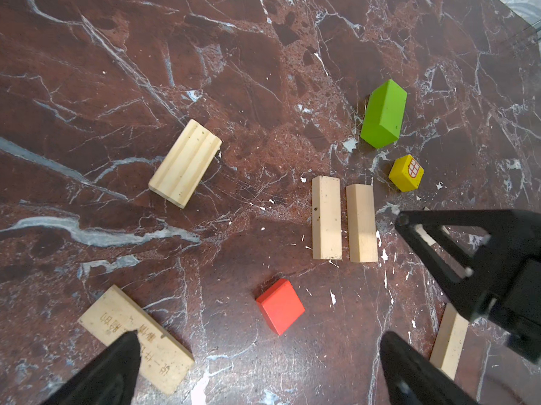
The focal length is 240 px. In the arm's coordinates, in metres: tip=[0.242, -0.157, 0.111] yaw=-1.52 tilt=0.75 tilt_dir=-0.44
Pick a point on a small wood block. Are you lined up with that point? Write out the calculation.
Small wood block: at (113, 315)
Going straight down, the gripper lands at: (206, 302)
Gap right in the image ~ -0.061 m
Gap up in the image ~ -0.001 m
Image right, in the arm's axes = (cos(yaw), sin(yaw)) = (cos(-1.52), sin(-1.52)) = (0.051, -0.999)
Image up, in the arm's axes = (-sin(yaw), cos(yaw)) = (0.999, 0.051)
Move = gap right * image right + gap up * image up = -0.061 * (0.051, -0.999) + (-0.001) * (0.999, 0.051) = (-0.004, 0.061) m
Target = tip + move = (0.242, -0.157) + (-0.004, 0.061) = (0.238, -0.096) m
Length of the move = sqrt((-0.004)**2 + 0.061**2) = 0.061 m
Lined up (within 0.02 m)? 0.061 >= 0.02, so no
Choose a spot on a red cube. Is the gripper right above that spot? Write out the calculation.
Red cube: at (281, 306)
Going straight down, the gripper lands at: (206, 302)
Gap right in the image ~ 0.059 m
Gap up in the image ~ -0.005 m
Image right, in the arm's axes = (cos(yaw), sin(yaw)) = (cos(-1.52), sin(-1.52)) = (0.051, -0.999)
Image up, in the arm's axes = (-sin(yaw), cos(yaw)) = (0.999, 0.051)
Move = gap right * image right + gap up * image up = 0.059 * (0.051, -0.999) + (-0.005) * (0.999, 0.051) = (-0.002, -0.059) m
Target = tip + move = (0.242, -0.157) + (-0.002, -0.059) = (0.240, -0.216) m
Length of the move = sqrt((-0.002)**2 + (-0.059)**2) = 0.059 m
Lined up (within 0.02 m)? 0.059 >= 0.02, so no
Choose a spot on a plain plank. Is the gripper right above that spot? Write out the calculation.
Plain plank: at (448, 345)
Going straight down, the gripper lands at: (206, 302)
Gap right in the image ~ 0.275 m
Gap up in the image ~ -0.061 m
Image right, in the arm's axes = (cos(yaw), sin(yaw)) = (cos(-1.52), sin(-1.52)) = (0.051, -0.999)
Image up, in the arm's axes = (-sin(yaw), cos(yaw)) = (0.999, 0.051)
Move = gap right * image right + gap up * image up = 0.275 * (0.051, -0.999) + (-0.061) * (0.999, 0.051) = (-0.047, -0.278) m
Target = tip + move = (0.242, -0.157) + (-0.047, -0.278) = (0.195, -0.435) m
Length of the move = sqrt((-0.047)**2 + (-0.278)**2) = 0.282 m
Lined up (within 0.02 m)? 0.282 >= 0.02, so no
